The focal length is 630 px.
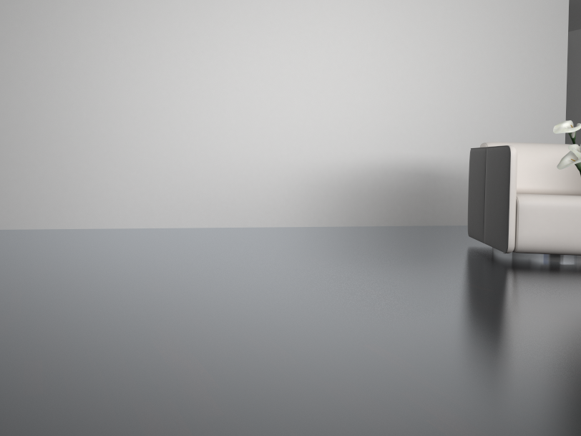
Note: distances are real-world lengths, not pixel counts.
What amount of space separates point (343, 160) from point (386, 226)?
69 cm

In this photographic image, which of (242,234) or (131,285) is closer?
(131,285)

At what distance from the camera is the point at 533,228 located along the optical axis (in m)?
3.57

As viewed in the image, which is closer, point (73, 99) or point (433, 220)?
point (73, 99)

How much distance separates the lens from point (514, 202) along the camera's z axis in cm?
357

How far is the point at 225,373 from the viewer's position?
1602 mm

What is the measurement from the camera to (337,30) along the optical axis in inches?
201

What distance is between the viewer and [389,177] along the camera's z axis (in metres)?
5.42

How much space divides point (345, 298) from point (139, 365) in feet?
3.48

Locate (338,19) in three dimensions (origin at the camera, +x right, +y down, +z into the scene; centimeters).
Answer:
(40, -164, 509)

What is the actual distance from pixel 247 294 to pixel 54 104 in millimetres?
2565

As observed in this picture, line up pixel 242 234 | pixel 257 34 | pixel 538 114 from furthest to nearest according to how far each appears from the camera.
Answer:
pixel 538 114, pixel 257 34, pixel 242 234

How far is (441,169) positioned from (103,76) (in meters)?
3.00

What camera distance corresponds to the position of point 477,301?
8.37 ft

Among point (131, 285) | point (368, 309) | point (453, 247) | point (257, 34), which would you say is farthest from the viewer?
point (257, 34)

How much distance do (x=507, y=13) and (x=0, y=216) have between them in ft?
15.3

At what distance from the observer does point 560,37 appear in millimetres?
6030

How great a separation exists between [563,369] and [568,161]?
96 centimetres

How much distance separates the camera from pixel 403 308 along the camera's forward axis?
2379 mm

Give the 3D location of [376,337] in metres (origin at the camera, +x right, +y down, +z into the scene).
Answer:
(0.26, 0.36, 1.98)

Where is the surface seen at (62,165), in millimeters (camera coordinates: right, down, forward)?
(-1602, -371, 4373)

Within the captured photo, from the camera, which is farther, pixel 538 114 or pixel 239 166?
pixel 538 114

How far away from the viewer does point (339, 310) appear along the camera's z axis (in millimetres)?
2316
